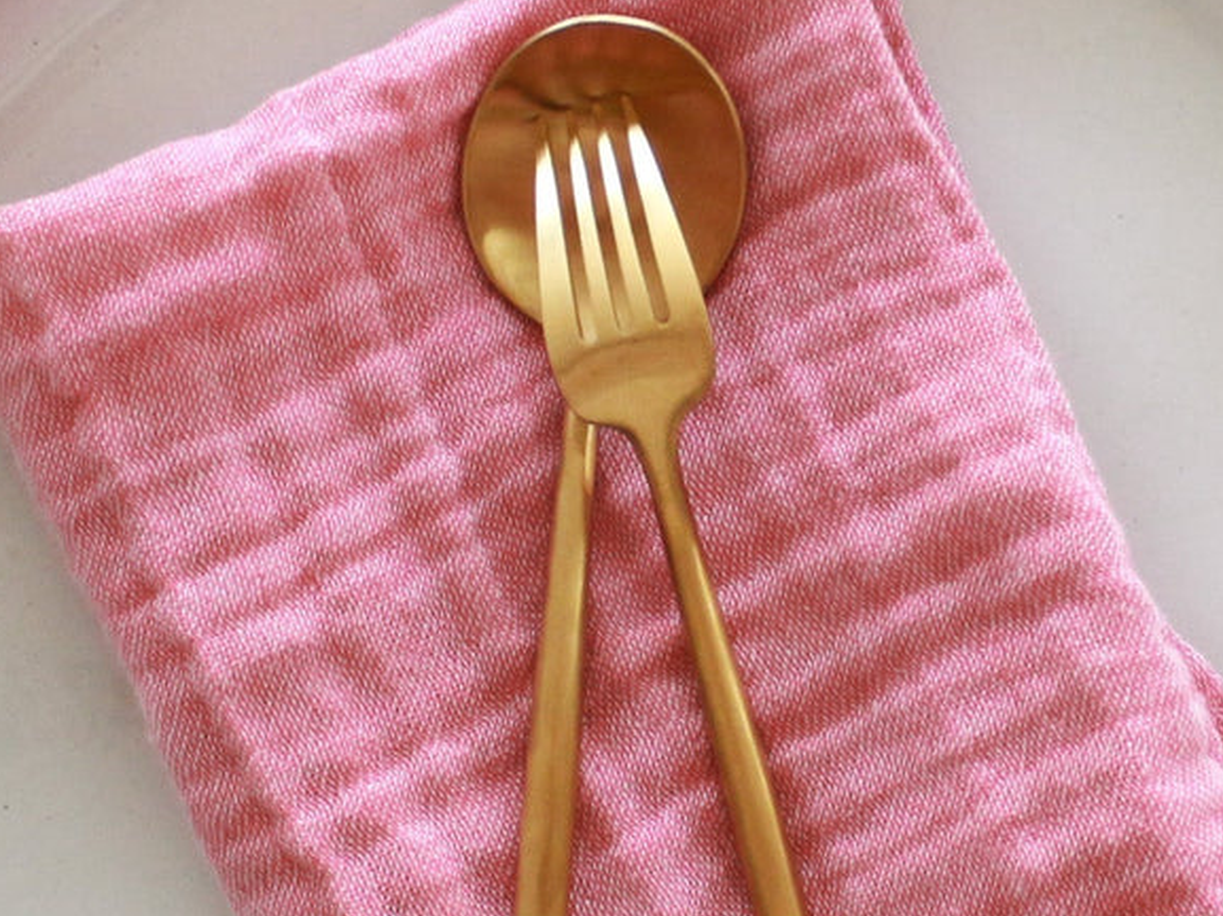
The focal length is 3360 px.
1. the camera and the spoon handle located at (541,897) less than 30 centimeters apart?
no
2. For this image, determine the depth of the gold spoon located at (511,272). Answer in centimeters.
I'd say 49.3 centimeters.
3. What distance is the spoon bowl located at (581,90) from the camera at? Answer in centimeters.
Close to 49.2 centimeters.
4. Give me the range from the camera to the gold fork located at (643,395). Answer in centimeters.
The gold fork located at (643,395) sits about 48.5 centimeters away.
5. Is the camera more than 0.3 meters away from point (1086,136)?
yes
